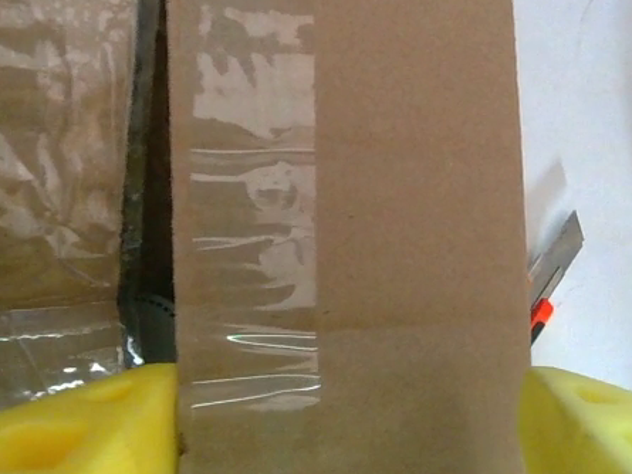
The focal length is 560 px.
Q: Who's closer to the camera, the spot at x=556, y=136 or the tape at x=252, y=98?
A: tape at x=252, y=98
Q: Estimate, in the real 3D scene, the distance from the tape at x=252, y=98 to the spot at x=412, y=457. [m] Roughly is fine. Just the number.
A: 0.07
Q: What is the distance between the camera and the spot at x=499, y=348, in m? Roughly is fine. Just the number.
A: 0.10
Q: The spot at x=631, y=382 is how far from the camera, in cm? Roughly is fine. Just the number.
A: 32
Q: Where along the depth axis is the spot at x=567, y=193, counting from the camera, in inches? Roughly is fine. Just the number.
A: 12
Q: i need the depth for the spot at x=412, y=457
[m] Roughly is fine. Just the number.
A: 0.10
